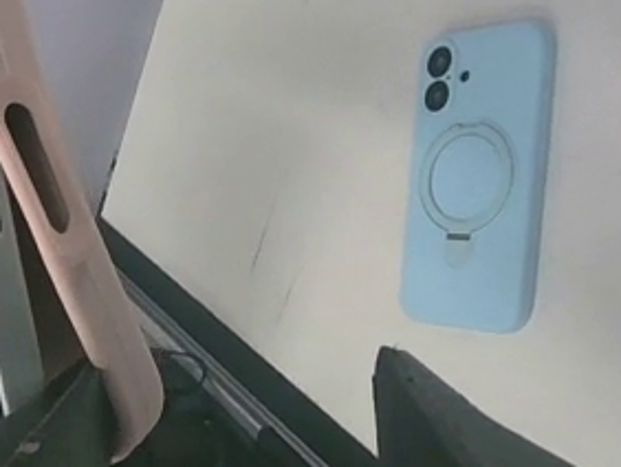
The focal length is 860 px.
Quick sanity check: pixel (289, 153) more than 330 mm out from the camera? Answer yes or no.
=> Yes.
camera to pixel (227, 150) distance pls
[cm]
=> 59.8 cm.
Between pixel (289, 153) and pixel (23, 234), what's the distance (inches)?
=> 16.8 in.
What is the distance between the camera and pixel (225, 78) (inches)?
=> 24.0 in.
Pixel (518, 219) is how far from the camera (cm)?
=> 41.2 cm.
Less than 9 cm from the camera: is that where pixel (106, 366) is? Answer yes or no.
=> No.
